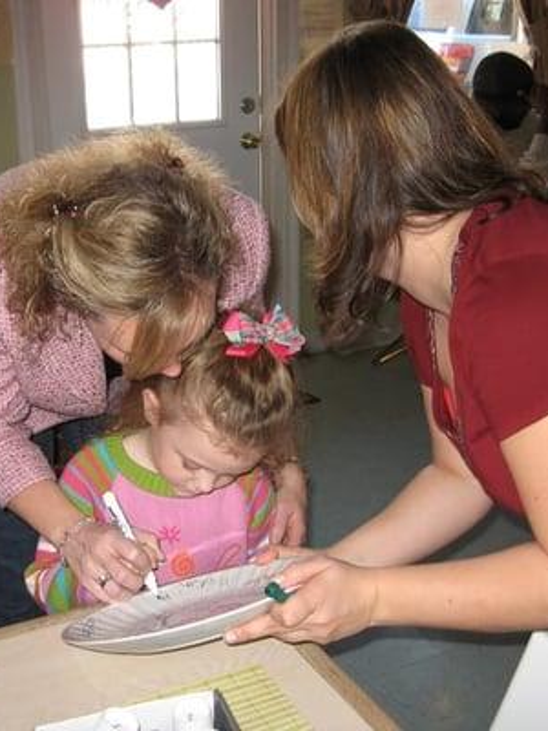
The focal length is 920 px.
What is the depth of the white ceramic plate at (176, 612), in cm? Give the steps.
Endpoints: (63, 630), (283, 569)
Real span ~ 24.1 cm
Span in pixels = sqrt((283 - 63)**2 + (630 - 569)**2) = 228 px
Depth = focal length * real span / span in pixels = 920 * 24.1 / 228 = 97.2 cm
